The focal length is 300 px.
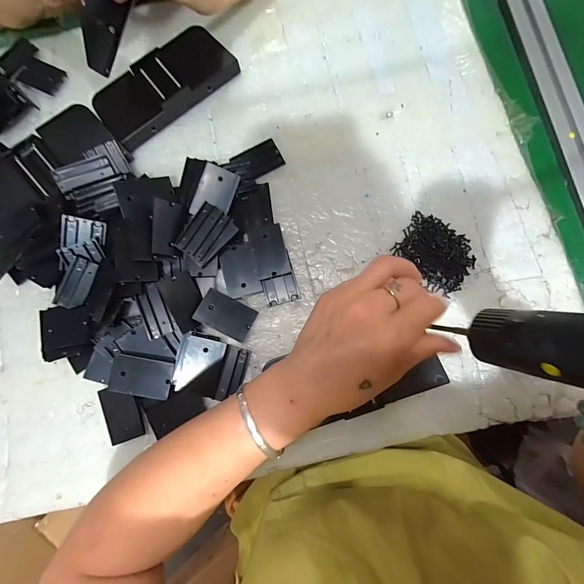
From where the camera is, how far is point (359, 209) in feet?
1.072

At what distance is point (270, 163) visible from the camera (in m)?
0.337

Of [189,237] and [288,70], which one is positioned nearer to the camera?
[189,237]

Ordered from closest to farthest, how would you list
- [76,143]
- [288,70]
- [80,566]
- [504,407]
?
1. [80,566]
2. [504,407]
3. [76,143]
4. [288,70]

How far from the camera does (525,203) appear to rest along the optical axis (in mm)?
315

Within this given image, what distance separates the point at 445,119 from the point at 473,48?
99 millimetres

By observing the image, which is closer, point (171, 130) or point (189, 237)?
point (189, 237)

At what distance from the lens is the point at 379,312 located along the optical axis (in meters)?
0.180

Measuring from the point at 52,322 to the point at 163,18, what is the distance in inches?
15.84

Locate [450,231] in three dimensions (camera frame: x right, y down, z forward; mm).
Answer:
(166, -64, 312)

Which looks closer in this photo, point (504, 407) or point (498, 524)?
point (498, 524)

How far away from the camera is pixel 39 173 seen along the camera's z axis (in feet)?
1.049

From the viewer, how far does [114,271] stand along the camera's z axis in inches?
11.18

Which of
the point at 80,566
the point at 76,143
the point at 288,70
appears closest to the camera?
the point at 80,566

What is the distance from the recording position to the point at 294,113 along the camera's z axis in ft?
1.140

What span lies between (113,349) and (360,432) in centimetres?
25.3

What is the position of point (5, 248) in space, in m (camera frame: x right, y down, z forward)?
(-0.297, -0.045, 0.310)

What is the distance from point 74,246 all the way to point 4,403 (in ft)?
0.610

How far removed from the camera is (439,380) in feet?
0.912

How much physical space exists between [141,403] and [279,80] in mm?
391

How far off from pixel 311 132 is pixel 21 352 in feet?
1.314

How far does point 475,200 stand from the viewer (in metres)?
0.318

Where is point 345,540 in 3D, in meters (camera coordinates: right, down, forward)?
(0.036, 0.166, 0.200)
